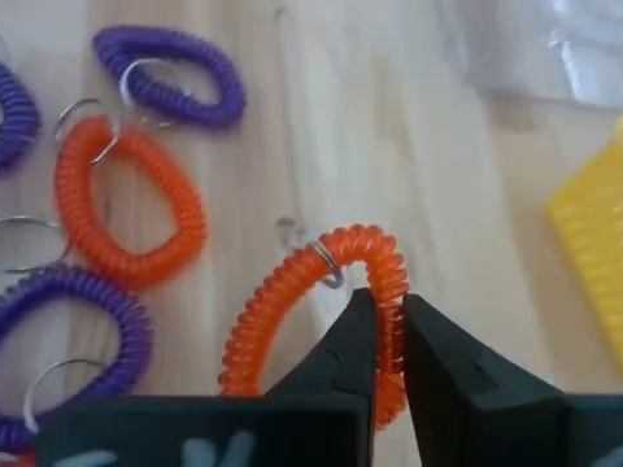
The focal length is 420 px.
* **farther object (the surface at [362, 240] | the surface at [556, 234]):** the surface at [556, 234]
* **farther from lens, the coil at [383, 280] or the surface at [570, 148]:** the surface at [570, 148]
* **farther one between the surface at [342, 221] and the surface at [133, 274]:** the surface at [342, 221]
